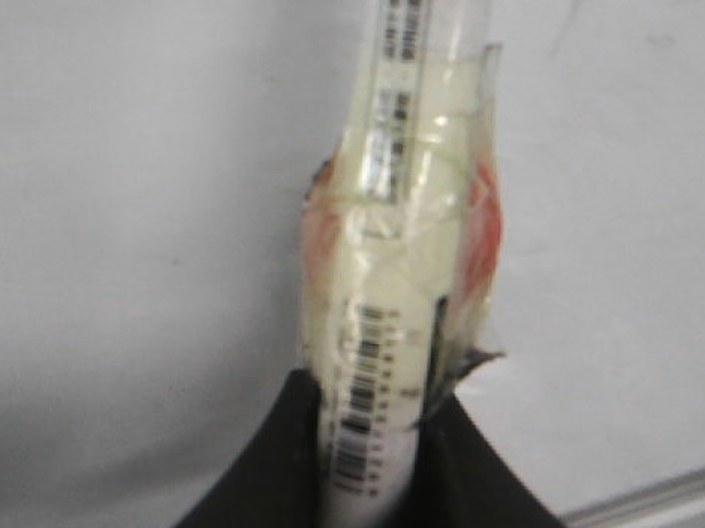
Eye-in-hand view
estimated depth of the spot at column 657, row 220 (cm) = 16.1
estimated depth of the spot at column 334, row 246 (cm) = 8.8
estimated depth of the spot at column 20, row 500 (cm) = 15.6
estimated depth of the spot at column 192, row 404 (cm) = 15.4
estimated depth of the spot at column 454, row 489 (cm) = 8.2
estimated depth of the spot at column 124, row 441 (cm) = 15.5
